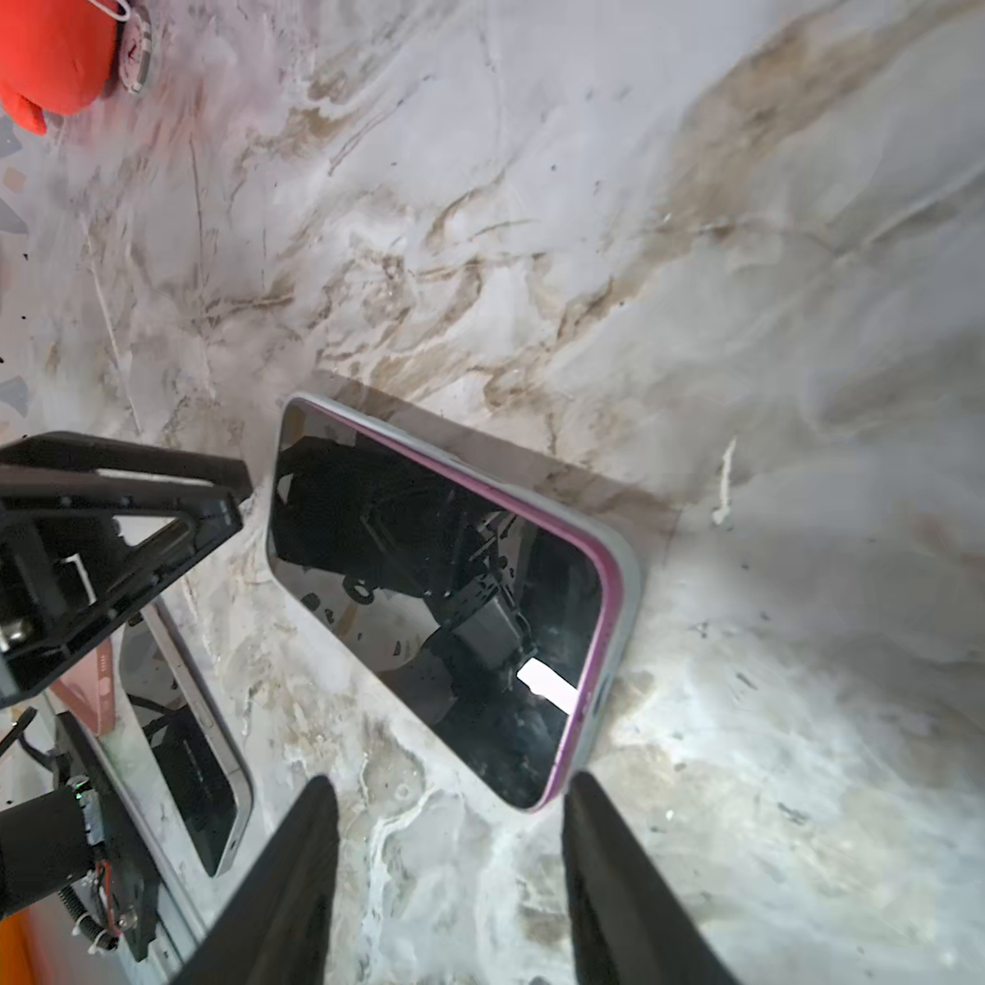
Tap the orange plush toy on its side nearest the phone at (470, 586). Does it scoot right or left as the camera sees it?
left
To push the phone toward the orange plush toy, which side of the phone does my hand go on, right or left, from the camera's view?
right
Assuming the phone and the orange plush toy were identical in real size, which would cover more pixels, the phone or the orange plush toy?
the phone
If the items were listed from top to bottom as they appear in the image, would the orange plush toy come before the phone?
yes
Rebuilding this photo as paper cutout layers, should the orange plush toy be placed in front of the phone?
no
